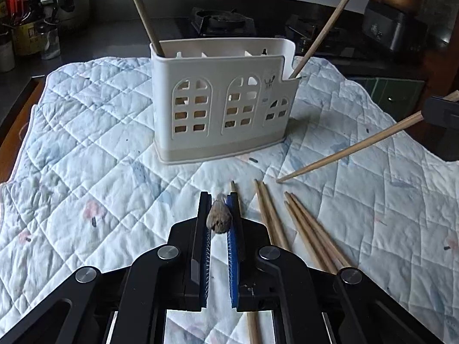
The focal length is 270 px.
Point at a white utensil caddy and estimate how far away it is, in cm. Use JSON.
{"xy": [222, 98], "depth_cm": 29.9}
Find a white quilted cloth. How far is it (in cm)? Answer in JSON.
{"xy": [88, 193], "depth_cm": 28.2}
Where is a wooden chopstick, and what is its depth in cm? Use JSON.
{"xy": [251, 316], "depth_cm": 18.8}
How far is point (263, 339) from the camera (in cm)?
17.3
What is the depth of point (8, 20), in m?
0.543
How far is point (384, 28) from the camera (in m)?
0.937
